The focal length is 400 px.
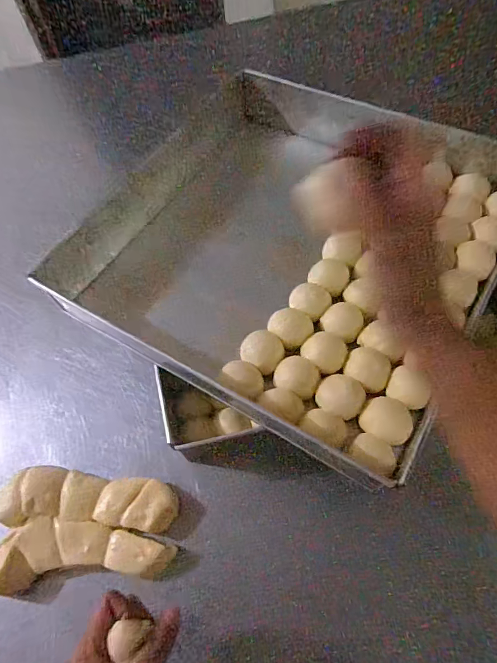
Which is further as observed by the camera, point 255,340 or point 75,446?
point 75,446

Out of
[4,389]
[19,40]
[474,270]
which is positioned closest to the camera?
[474,270]

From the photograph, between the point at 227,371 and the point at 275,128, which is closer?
the point at 227,371

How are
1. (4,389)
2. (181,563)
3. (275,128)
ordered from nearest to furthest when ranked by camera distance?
(181,563)
(4,389)
(275,128)

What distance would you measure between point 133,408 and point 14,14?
216.8 centimetres

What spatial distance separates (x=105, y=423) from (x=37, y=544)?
140 mm

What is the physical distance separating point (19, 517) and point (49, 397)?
5.85 inches

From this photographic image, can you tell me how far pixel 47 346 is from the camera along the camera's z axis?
0.532 meters

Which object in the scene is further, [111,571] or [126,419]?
[126,419]

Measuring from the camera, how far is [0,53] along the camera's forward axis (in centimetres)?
194.0

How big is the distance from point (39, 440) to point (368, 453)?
1.220 feet

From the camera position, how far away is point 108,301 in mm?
504

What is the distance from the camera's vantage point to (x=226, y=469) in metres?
0.415

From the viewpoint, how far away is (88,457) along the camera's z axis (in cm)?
45.2

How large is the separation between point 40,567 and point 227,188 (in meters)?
0.498

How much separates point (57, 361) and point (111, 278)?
0.126 metres

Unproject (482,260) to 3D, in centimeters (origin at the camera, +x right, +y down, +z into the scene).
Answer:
(25.2, -7.3, 43.8)

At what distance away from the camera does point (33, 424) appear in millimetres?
482

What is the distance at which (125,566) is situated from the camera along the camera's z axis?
1.194 ft

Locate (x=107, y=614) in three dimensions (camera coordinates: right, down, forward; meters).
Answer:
(-0.102, 0.205, 0.275)

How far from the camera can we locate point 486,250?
1.449 ft

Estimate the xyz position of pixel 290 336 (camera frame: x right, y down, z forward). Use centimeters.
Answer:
(4.3, 0.8, 41.8)

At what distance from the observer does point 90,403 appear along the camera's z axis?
491 millimetres
